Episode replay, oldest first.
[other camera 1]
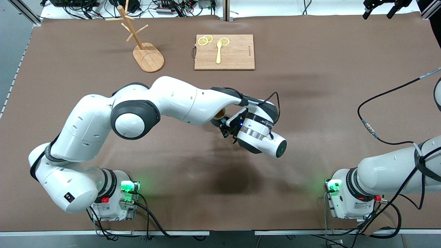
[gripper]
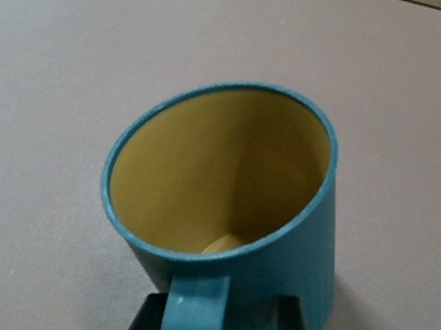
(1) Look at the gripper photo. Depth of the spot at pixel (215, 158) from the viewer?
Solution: About 7.5 inches
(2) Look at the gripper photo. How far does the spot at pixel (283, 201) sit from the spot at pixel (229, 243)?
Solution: About 1.5 inches
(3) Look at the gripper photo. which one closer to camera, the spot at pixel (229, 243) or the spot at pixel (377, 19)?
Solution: The spot at pixel (229, 243)
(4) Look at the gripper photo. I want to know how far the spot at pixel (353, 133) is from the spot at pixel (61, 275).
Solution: About 7.6 inches
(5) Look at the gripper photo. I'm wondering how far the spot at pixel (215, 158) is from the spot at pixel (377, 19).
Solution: About 10.1 inches
